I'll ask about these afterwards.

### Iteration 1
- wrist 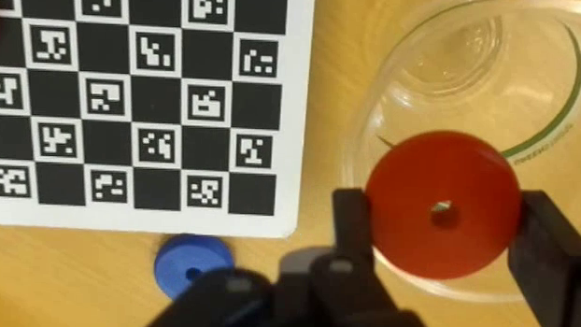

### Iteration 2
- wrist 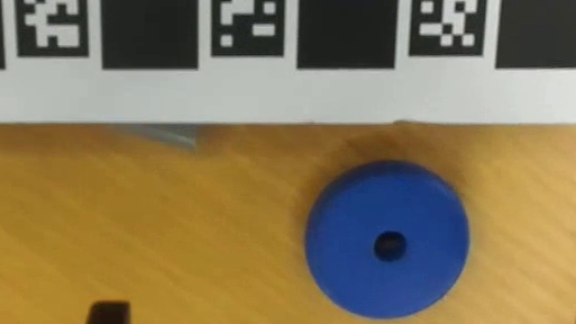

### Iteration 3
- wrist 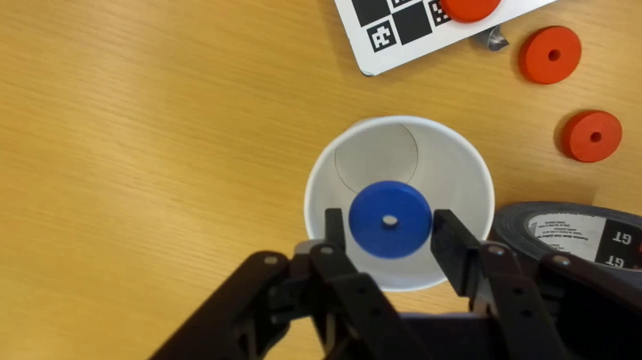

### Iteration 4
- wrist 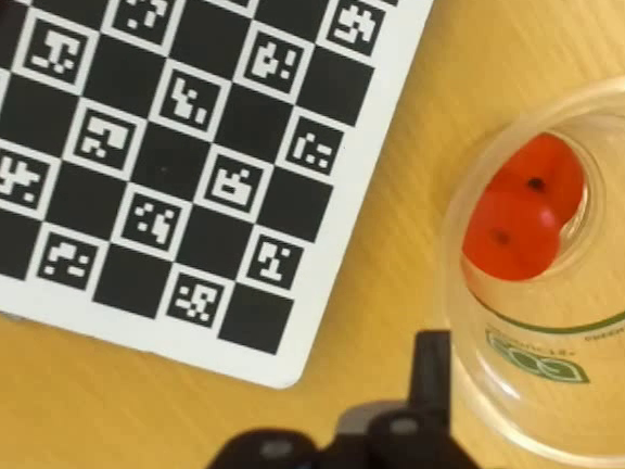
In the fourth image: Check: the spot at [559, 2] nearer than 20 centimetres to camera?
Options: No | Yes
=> No
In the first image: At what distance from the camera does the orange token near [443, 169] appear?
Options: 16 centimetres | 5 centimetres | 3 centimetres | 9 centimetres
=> 16 centimetres
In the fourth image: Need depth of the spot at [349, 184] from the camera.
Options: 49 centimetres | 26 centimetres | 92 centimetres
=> 26 centimetres
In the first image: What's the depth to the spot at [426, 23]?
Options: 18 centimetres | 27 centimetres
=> 27 centimetres
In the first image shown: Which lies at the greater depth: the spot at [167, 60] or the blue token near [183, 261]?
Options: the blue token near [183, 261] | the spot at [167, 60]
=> the blue token near [183, 261]
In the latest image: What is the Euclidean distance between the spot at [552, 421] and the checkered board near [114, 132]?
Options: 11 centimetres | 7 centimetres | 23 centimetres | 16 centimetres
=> 16 centimetres
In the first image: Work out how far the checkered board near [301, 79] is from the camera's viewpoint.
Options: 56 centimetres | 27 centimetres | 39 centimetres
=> 27 centimetres
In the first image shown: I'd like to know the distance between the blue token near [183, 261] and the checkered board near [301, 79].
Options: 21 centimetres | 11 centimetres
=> 11 centimetres
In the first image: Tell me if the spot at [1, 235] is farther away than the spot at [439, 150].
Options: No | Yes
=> Yes
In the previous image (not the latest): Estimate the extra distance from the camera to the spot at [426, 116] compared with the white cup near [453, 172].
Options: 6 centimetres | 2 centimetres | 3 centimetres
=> 6 centimetres
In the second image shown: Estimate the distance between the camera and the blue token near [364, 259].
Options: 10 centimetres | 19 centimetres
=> 19 centimetres
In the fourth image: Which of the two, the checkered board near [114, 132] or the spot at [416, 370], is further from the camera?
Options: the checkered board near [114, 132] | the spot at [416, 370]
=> the checkered board near [114, 132]
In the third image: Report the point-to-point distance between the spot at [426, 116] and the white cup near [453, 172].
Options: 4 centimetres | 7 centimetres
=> 7 centimetres
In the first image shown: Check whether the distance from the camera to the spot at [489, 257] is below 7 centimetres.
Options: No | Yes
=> No
